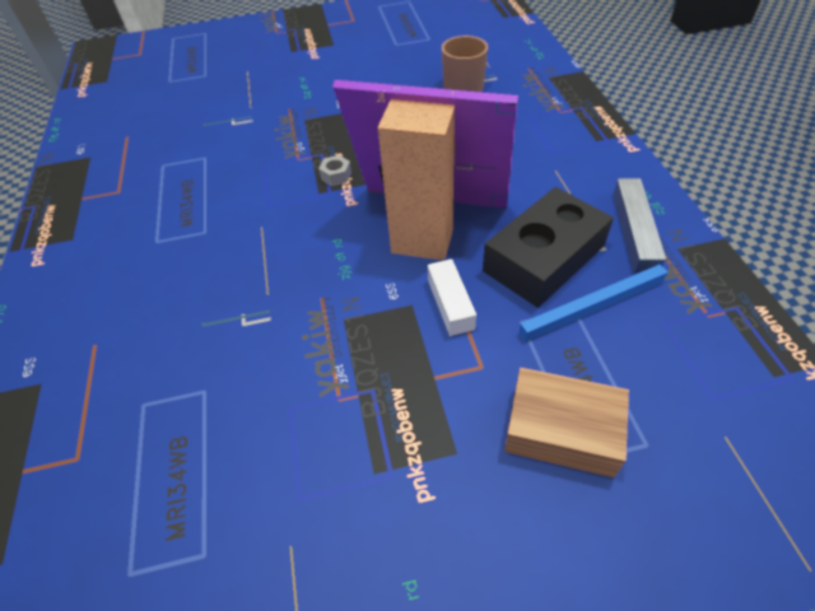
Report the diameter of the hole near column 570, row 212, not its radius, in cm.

2.1 cm

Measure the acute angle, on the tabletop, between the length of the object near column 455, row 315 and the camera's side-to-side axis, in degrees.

75 degrees

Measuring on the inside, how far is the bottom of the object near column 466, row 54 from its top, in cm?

4.3 cm

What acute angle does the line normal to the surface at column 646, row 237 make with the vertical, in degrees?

0 degrees

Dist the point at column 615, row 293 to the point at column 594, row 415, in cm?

11.4 cm

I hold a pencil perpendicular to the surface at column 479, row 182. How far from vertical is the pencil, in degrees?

73 degrees

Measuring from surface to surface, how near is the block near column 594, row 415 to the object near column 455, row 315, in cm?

5.5 cm

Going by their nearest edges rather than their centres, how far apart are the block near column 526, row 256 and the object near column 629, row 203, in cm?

1.8 cm

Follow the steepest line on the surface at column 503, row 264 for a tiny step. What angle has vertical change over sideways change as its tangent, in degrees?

89 degrees

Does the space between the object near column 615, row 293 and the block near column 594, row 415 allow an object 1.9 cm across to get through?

yes

